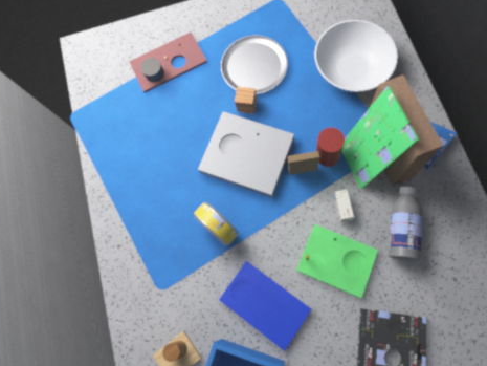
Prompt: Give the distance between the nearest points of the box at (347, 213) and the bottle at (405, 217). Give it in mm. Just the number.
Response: 66

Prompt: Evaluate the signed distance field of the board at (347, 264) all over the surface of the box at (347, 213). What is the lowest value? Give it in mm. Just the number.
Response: 23

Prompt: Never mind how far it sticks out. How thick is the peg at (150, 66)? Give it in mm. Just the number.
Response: 42

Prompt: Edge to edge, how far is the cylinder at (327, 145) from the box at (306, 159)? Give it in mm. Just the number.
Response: 6

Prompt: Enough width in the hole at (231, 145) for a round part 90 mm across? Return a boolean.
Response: False

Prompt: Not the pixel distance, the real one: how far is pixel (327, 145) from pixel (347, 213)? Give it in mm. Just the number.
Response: 130

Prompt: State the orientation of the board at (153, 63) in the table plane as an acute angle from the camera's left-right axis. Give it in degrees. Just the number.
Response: 27

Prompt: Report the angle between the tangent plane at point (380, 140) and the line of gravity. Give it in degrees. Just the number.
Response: 17

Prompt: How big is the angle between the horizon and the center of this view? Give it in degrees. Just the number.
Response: 73

